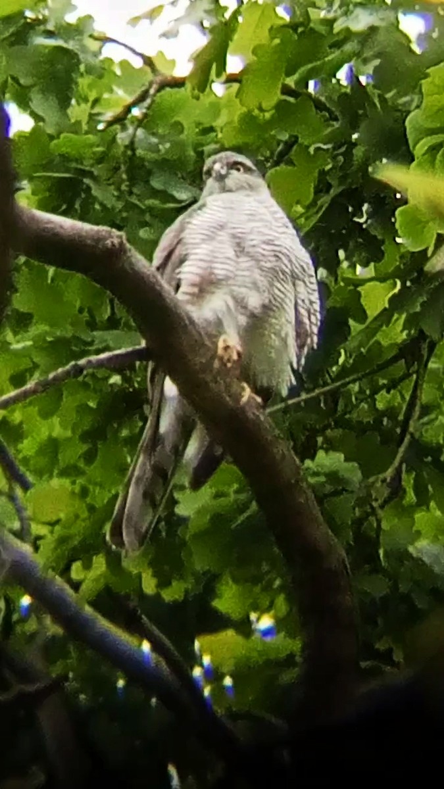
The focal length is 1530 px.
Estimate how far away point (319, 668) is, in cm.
128.7
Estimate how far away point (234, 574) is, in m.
1.33
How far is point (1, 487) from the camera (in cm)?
133.3
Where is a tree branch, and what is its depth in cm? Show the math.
Position in the image: (231, 430)
Edges: (18, 206), (353, 679)
Span in pixels = sqrt((353 - 18)^2 + (679 - 206)^2) = 580 px
Physical span: about 48.9 cm
Depth = focal length * physical span / span in pixels = 1530 * 48.9 / 580 = 129.0 cm
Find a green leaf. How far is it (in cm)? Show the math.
Position in the image: (263, 76)
Edges: (251, 109), (277, 39)
Span in pixels = sqrt((277 - 251)^2 + (109 - 39)^2) = 75 px
Physical span: about 6.5 cm
Depth = focal length * physical span / span in pixels = 1530 * 6.5 / 75 = 132.6 cm
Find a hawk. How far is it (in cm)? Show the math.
Position in the image: (232, 306)
Edges: (137, 549), (264, 180)
Span in pixels = sqrt((264 - 137)^2 + (549 - 180)^2) = 390 px
Physical span: about 34.3 cm
Depth = focal length * physical span / span in pixels = 1530 * 34.3 / 390 = 134.6 cm
